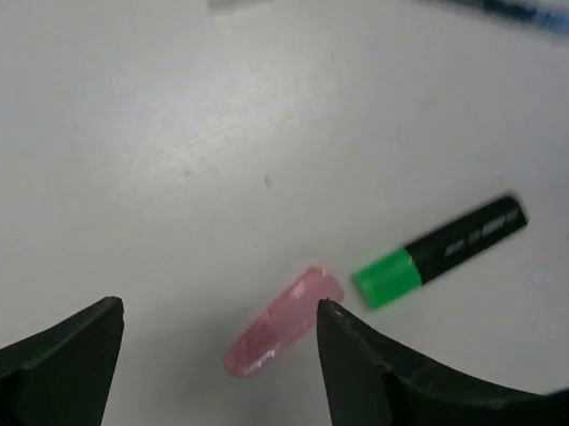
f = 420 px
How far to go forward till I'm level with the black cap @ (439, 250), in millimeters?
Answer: 75
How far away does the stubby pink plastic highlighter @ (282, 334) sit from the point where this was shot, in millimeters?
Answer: 251
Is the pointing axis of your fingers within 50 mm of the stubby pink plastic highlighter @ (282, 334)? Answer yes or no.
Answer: No
